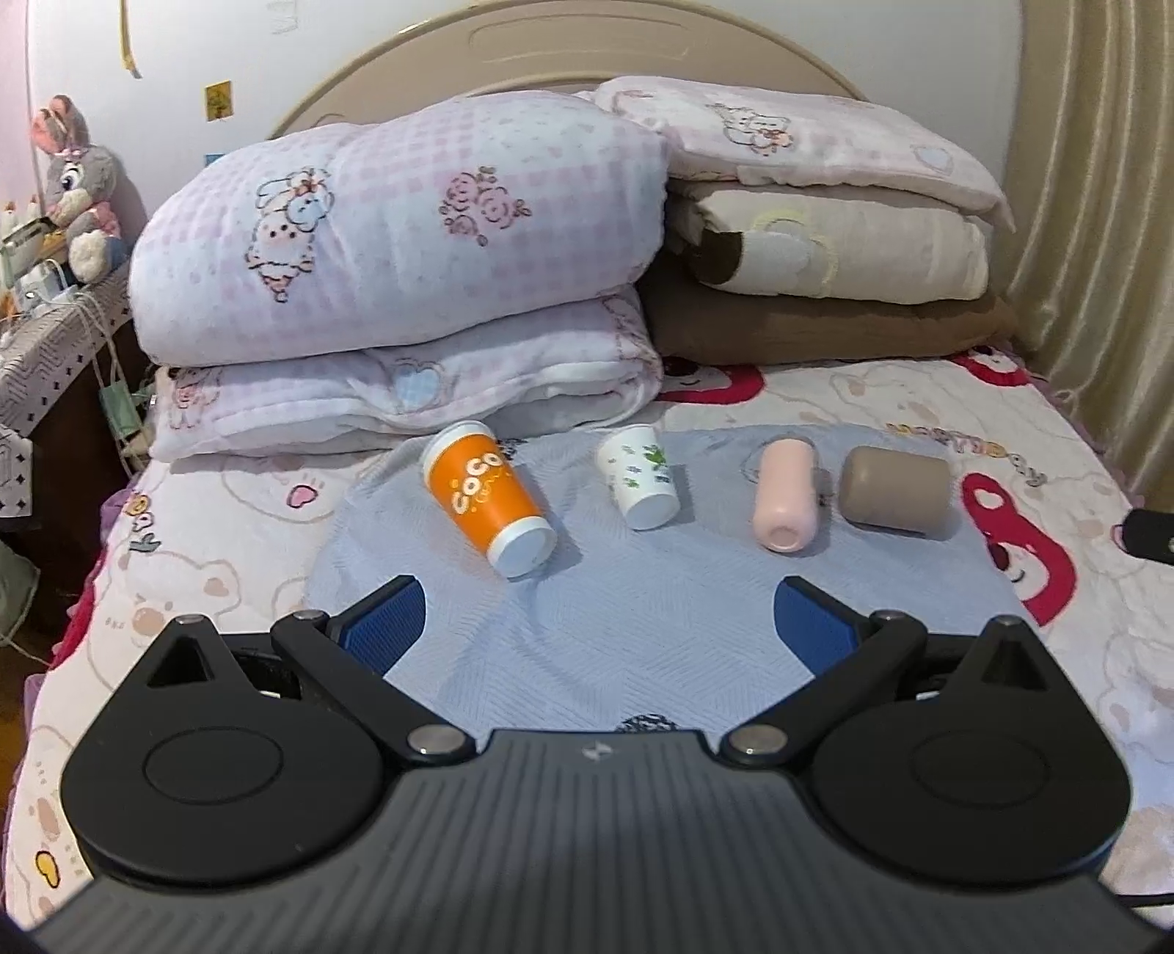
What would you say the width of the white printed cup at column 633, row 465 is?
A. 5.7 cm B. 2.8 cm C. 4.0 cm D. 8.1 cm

A.

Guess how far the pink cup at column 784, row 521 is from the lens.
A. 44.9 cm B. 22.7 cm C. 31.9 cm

A.

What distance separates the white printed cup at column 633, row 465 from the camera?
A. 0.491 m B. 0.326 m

A.

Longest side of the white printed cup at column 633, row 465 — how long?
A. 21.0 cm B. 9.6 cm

B.

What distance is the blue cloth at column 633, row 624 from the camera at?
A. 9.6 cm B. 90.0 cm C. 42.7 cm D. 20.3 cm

C.

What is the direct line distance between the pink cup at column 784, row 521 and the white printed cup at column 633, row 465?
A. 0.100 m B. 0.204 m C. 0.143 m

C.

